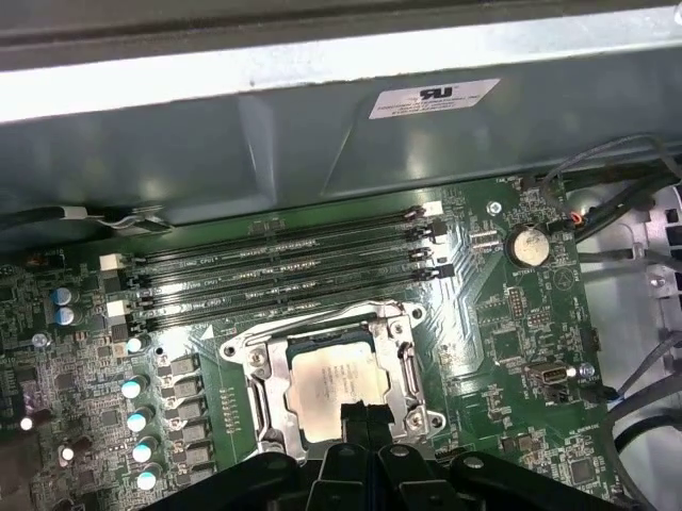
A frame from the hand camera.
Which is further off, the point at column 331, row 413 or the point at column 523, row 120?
The point at column 331, row 413, I'd say.

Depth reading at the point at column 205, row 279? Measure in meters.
It's 0.203 metres away.

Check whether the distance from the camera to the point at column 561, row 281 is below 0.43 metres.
Yes.

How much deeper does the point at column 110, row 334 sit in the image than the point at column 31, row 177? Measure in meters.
0.079 metres more distance.

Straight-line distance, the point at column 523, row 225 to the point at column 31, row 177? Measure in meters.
About 0.213 metres, straight-line.

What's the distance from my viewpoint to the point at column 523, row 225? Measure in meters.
0.224 metres.

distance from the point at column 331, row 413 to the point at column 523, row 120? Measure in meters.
roughly 0.149 metres

